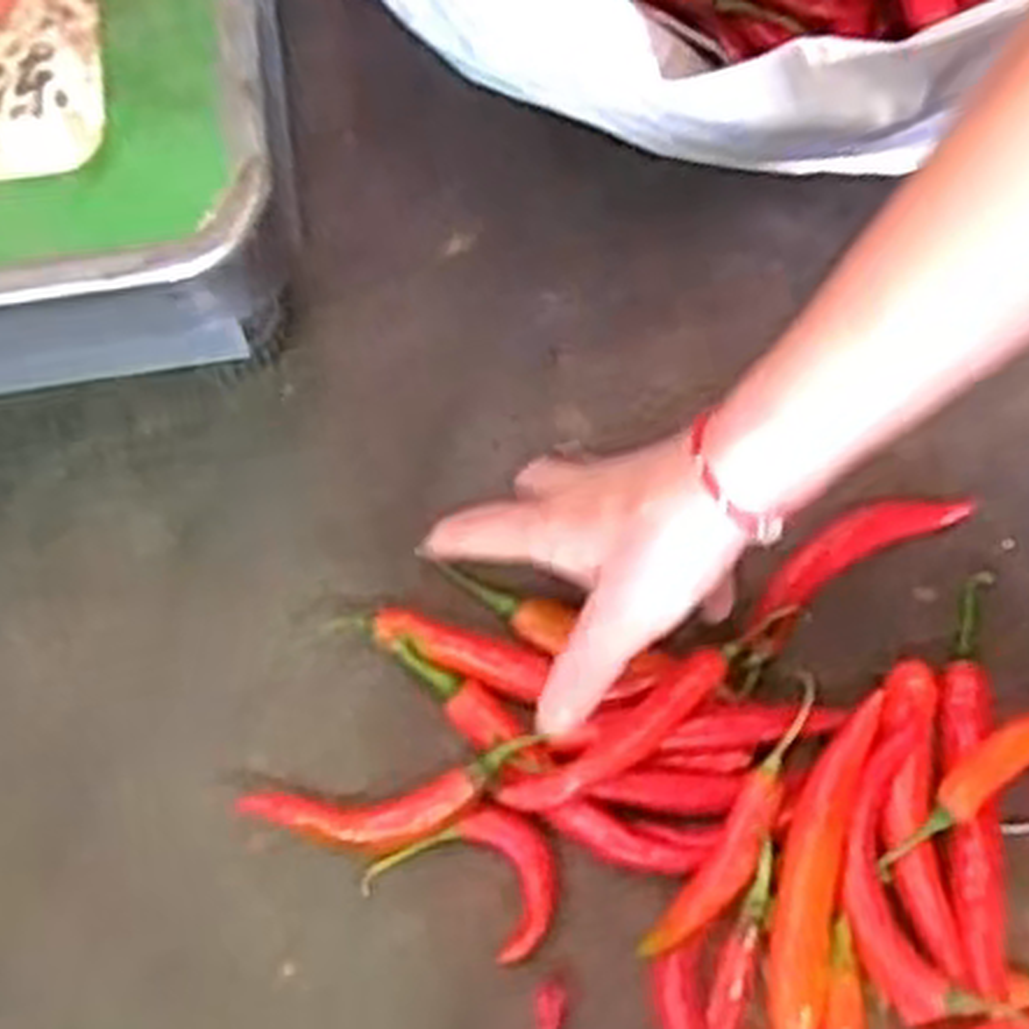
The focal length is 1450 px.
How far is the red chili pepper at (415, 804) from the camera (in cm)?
55.6
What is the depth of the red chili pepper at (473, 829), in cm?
55.2
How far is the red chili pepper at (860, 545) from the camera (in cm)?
60.5
